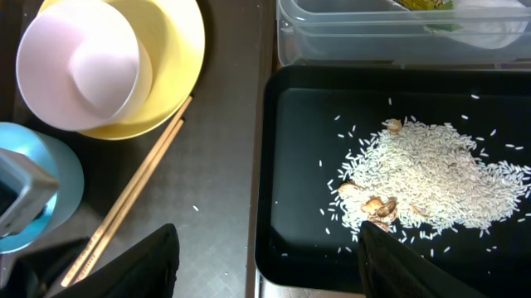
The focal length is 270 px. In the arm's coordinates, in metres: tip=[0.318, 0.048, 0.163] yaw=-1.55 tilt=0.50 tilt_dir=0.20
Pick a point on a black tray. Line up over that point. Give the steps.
Black tray: pixel (312, 93)
Where the gripper would land: (280, 194)
Offset right in the picture ≈ 0.031 m
Offset up in the picture ≈ 0.099 m
Picture right, in the arm's axes = (cos(yaw), sin(yaw)) = (cos(-1.55), sin(-1.55)) = (0.021, -1.000)
Picture up, in the arm's axes = (-sin(yaw), cos(yaw)) = (1.000, 0.021)
Move = offset right · picture right + offset up · picture up = 0.031 · (0.021, -1.000) + 0.099 · (1.000, 0.021) = (0.100, -0.029) m
New position = tip + move = (0.318, 0.048) + (0.100, -0.029) = (0.418, 0.019) m
Distance to move = √(0.100² + (-0.029)²) = 0.104 m
Lined up to begin with (within 0.02 m)? 0.104 ≥ 0.02, so no
